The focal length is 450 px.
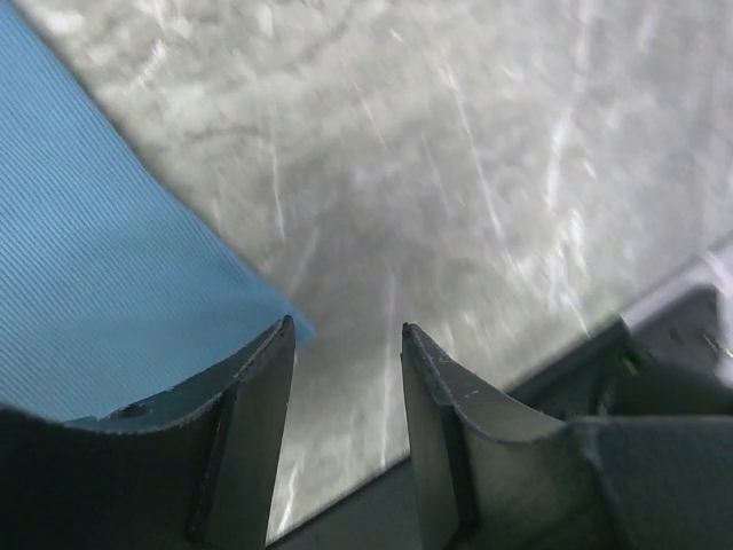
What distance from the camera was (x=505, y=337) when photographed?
0.231 m

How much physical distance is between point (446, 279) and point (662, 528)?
181 mm

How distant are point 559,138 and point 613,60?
53 millimetres

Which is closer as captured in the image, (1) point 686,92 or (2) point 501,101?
(2) point 501,101

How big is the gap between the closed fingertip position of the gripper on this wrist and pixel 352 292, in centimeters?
4.1

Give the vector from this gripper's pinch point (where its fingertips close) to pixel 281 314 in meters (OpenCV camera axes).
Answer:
(-0.027, -0.003, 0.028)

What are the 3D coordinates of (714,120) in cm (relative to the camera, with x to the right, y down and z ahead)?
(21.5, -9.7, 27.3)

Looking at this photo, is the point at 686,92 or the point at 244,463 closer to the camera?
the point at 244,463

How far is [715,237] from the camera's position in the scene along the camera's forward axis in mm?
296

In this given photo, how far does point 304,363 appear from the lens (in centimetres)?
18.5

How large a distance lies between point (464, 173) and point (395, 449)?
0.133 meters

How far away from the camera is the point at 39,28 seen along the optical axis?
0.427 feet

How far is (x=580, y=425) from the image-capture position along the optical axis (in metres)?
0.034

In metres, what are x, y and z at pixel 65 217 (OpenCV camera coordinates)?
(-0.095, -0.019, 0.141)

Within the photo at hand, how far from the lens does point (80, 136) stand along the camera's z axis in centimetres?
13.9

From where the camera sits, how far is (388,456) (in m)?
0.212

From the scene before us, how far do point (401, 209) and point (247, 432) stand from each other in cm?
12.3

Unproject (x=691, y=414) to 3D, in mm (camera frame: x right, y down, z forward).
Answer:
(158, 66, 215)

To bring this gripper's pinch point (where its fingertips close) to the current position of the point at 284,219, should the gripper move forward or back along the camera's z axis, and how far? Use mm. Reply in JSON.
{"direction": "forward", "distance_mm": 22}

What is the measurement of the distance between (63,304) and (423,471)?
12.6 centimetres

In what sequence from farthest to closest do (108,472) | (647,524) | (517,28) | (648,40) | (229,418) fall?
1. (648,40)
2. (517,28)
3. (229,418)
4. (108,472)
5. (647,524)

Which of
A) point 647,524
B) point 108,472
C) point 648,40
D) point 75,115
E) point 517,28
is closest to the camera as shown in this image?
point 647,524

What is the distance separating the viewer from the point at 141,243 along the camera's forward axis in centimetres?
15.1

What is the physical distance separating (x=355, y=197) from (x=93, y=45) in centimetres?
10.0

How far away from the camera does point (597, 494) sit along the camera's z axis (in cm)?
3.1

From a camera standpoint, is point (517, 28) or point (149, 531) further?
point (517, 28)

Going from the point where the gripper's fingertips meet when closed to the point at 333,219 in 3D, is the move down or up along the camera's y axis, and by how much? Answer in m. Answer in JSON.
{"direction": "up", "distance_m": 0.041}
